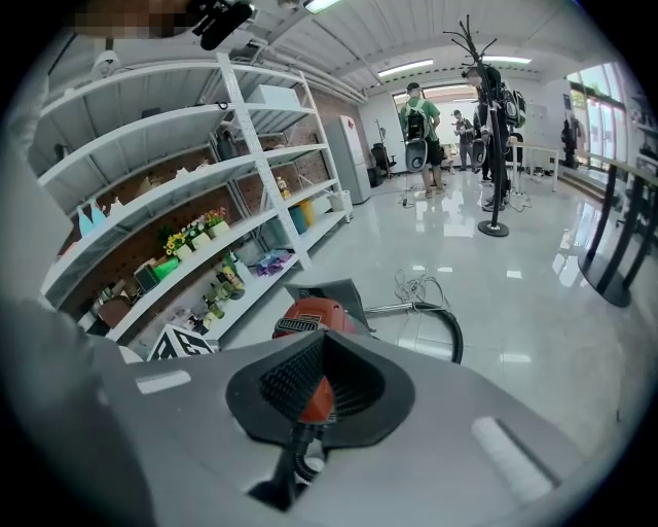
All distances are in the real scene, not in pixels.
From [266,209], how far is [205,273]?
2.606 ft

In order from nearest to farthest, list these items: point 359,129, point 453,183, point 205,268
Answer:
point 205,268 < point 453,183 < point 359,129

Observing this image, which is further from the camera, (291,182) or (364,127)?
(364,127)

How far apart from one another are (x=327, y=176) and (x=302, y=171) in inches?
24.79

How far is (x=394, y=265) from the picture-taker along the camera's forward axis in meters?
1.057

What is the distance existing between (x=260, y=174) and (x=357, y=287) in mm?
1022

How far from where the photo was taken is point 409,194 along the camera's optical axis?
2333 mm

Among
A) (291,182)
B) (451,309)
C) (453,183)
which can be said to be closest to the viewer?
(451,309)

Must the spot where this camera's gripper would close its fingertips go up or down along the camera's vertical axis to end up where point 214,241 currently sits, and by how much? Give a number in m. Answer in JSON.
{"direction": "up", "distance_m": 0.193}

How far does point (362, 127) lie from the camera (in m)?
3.810

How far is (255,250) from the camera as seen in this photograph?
1.574 meters

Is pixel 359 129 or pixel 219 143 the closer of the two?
pixel 219 143

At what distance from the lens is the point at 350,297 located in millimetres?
492

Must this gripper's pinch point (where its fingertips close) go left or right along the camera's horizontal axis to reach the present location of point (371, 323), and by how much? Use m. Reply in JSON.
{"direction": "right", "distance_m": 0.228}

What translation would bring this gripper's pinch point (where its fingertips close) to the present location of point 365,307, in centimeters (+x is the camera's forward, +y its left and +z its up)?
(73.7, -21.7, -19.7)

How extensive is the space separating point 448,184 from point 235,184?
3314mm

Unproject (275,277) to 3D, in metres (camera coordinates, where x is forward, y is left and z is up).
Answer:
(1.115, 0.393, -0.108)

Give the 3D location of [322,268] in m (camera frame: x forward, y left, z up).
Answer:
(1.312, 0.050, -0.046)

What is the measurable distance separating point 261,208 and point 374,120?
4.838 metres

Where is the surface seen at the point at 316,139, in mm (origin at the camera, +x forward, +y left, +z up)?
(2277, 208, 2129)

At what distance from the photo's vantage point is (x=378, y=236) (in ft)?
4.827

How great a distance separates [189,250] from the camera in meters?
0.835

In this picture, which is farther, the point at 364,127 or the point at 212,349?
the point at 364,127

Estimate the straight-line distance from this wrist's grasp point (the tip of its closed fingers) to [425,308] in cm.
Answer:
77.2

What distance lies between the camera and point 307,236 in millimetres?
1552

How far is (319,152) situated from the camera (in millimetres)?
2376

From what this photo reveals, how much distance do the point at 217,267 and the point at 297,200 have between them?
0.951m
